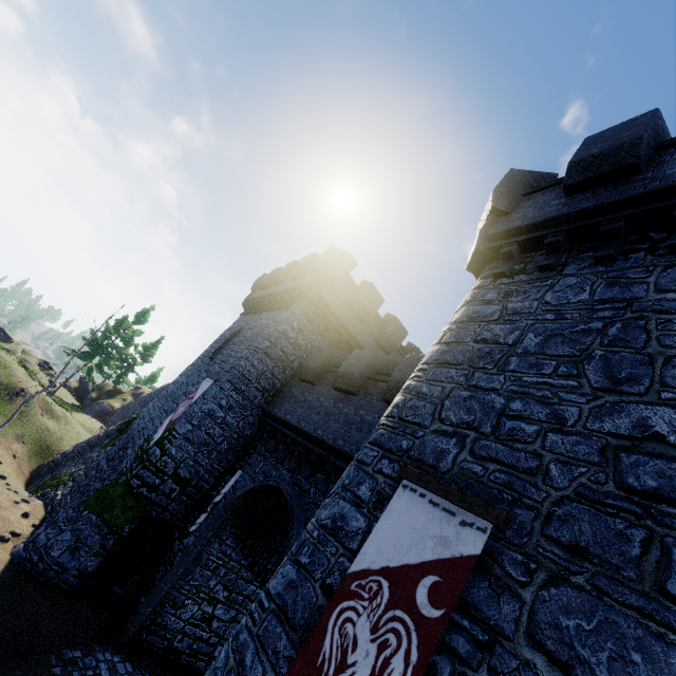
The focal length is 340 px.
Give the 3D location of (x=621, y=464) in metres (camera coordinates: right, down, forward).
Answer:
(3.14, 1.40, 3.74)

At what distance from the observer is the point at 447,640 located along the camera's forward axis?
3.55m

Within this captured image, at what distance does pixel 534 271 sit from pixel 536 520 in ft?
17.1

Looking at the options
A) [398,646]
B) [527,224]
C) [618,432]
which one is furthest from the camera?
[527,224]

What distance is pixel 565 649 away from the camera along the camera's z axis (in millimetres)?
2996

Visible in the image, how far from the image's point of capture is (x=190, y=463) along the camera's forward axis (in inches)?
565

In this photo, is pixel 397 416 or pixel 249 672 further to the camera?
pixel 397 416

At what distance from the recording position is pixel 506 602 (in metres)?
3.48

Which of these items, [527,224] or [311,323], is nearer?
[527,224]

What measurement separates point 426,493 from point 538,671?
2057 mm

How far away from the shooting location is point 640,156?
653 cm

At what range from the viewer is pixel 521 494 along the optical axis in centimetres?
415

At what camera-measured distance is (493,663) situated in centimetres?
321

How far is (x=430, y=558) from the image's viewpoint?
13.7 feet

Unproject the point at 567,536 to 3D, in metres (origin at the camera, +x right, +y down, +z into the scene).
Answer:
(2.43, 2.09, 3.57)

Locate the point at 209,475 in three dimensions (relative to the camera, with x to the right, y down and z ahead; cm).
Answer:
(-561, 603, 1478)

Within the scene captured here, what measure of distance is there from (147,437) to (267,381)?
6.47 m

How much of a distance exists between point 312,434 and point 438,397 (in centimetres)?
667

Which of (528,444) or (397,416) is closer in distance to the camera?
(528,444)

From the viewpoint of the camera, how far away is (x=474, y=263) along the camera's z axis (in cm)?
898

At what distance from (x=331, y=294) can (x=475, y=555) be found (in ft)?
47.6

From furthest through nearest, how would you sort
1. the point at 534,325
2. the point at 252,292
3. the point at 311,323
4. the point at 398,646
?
the point at 252,292, the point at 311,323, the point at 534,325, the point at 398,646

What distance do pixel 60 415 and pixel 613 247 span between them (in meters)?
30.8
